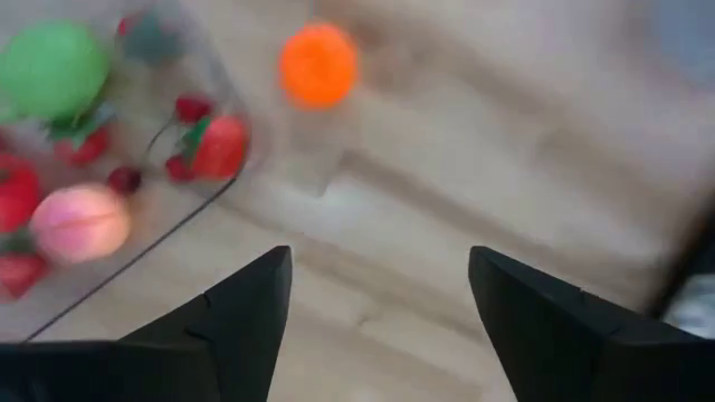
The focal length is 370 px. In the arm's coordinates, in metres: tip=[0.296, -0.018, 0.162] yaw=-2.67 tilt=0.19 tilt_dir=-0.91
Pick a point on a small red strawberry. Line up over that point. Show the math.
Small red strawberry: at (24, 267)
Where the gripper would land: (379, 186)
Error right in the image ≈ -0.261 m
Error up in the image ≈ -0.058 m
Image right, in the arm's axes = (cos(yaw), sin(yaw)) = (cos(-2.67), sin(-2.67)) = (-0.891, -0.454)
Image up, in the arm's axes = (-sin(yaw), cos(yaw)) = (0.454, -0.891)
Move = error right × image right + error up × image up = -0.261 × (-0.891, -0.454) + (-0.058) × (0.454, -0.891) = (0.206, 0.170) m
Target = tip + move = (0.296, -0.018) + (0.206, 0.170) = (0.502, 0.152) m
Length of the move = √(0.206² + 0.170²) = 0.267 m
Lined up to begin with (within 0.02 m)? 0.267 ≥ 0.02, so no
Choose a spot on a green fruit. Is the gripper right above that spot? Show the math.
Green fruit: at (53, 57)
Where the gripper would land: (379, 186)
Error right in the image ≈ -0.197 m
Error up in the image ≈ 0.083 m
Image right, in the arm's axes = (cos(yaw), sin(yaw)) = (cos(-2.67), sin(-2.67)) = (-0.891, -0.454)
Image up, in the arm's axes = (-sin(yaw), cos(yaw)) = (0.454, -0.891)
Move = error right × image right + error up × image up = -0.197 × (-0.891, -0.454) + 0.083 × (0.454, -0.891) = (0.213, 0.015) m
Target = tip + move = (0.296, -0.018) + (0.213, 0.015) = (0.509, -0.003) m
Length of the move = √(0.213² + 0.015²) = 0.214 m
Lined up (within 0.02 m)? 0.214 ≥ 0.02, so no
